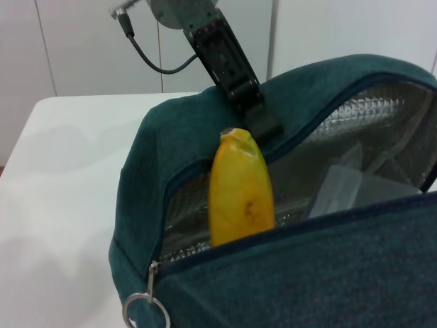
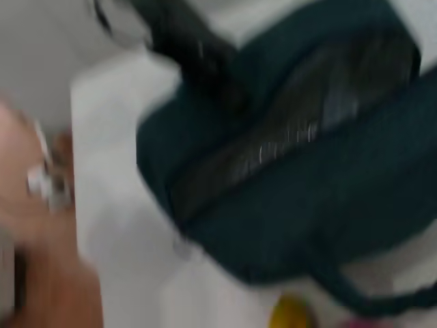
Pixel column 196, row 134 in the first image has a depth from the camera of 26 centimetres.
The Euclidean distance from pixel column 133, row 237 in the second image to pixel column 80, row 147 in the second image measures 24 centimetres.
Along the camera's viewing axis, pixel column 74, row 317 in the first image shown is 37 centimetres out.
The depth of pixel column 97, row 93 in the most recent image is 78 centimetres.
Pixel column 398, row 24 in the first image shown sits 71 centimetres from the camera.
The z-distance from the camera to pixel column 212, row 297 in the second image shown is 42 centimetres.
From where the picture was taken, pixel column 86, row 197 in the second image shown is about 59 centimetres away.
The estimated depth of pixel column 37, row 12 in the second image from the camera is 124 centimetres.
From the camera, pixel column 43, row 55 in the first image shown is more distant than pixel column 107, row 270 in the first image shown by 108 centimetres.
